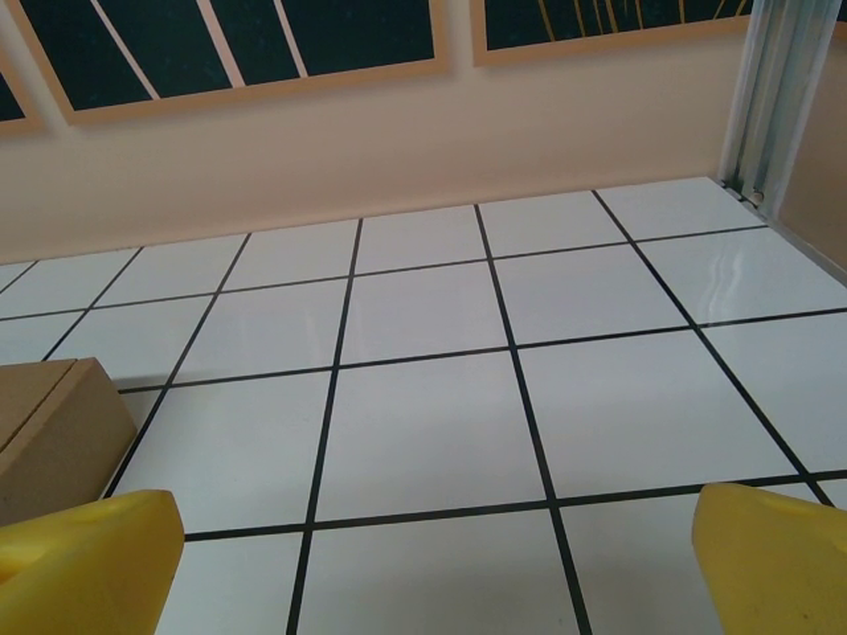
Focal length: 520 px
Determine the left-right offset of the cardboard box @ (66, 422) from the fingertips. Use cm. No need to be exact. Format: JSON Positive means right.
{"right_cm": -16}
